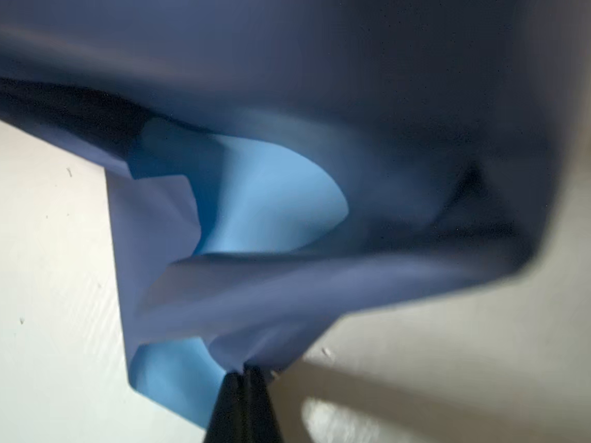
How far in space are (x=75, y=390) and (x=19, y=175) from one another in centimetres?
10.3

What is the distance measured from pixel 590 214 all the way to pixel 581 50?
3.4cm

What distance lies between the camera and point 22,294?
141mm

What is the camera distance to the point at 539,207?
0.084 m

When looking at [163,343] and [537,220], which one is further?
[163,343]

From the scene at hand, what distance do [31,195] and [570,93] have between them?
0.647ft

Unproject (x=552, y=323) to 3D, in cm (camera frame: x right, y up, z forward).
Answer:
(5.2, -1.9, 8.2)

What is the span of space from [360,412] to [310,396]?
0.013 metres

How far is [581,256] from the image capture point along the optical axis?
8.2 cm

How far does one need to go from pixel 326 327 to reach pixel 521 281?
0.044 metres

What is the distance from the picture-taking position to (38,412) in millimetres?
128

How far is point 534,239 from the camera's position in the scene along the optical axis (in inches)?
3.30

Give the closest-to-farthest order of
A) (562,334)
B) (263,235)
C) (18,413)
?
(562,334)
(263,235)
(18,413)

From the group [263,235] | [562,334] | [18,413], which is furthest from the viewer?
[18,413]

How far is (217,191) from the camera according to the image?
0.362ft

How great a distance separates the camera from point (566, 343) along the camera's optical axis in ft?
0.266

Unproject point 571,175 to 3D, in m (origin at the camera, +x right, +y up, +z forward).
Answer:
(0.058, 0.010, 0.084)

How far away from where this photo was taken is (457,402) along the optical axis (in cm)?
8.6

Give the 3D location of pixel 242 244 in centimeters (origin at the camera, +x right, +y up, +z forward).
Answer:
(-1.7, -0.6, 10.7)

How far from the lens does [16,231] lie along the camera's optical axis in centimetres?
14.9

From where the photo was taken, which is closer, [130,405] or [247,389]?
[247,389]

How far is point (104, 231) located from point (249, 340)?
0.243 ft

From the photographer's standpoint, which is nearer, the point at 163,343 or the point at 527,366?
the point at 527,366
